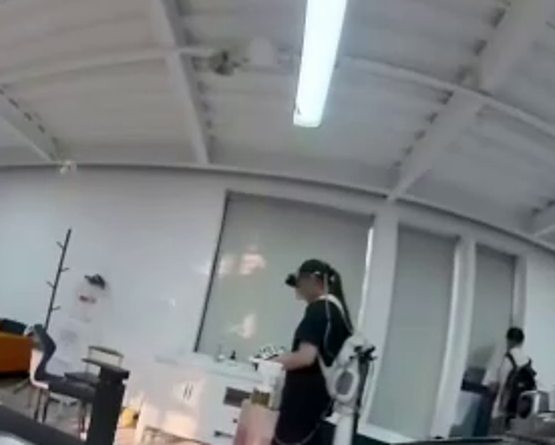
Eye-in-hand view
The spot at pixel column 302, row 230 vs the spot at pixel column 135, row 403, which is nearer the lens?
The spot at pixel column 135, row 403 is the nearer one.
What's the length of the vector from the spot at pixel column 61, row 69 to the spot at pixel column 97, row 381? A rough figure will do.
Best guess: 2.8 m.
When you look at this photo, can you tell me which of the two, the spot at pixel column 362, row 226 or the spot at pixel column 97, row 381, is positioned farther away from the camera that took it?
The spot at pixel column 362, row 226 is further away.
